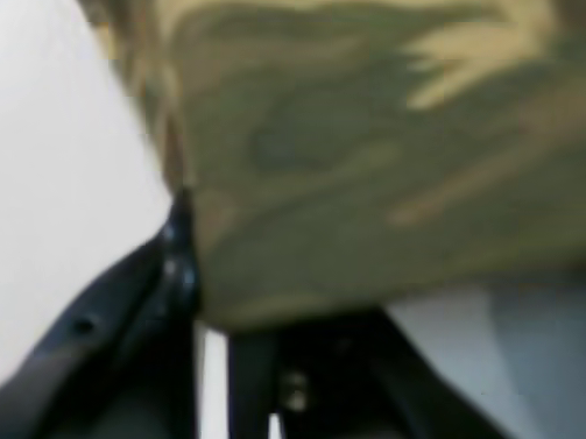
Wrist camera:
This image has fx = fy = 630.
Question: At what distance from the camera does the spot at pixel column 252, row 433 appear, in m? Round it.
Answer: Approximately 0.09 metres

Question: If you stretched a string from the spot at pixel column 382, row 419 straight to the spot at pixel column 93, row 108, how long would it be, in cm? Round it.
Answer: Approximately 18 centimetres

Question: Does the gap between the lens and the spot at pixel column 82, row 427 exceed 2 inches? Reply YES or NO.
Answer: YES

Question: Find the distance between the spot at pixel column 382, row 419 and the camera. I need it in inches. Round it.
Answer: Approximately 3 inches

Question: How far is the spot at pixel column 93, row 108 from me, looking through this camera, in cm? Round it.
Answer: Approximately 22 centimetres

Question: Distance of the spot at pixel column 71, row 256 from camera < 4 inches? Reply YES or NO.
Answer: NO

